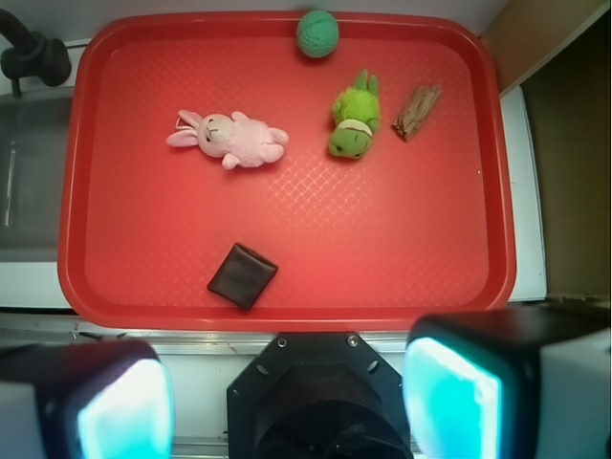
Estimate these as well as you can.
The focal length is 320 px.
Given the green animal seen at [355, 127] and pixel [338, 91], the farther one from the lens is pixel [338, 91].
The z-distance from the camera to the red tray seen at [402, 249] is 28.8 centimetres.
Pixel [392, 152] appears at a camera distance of 29.6 centimetres.
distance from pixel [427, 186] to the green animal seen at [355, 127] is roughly 9.3 centimetres
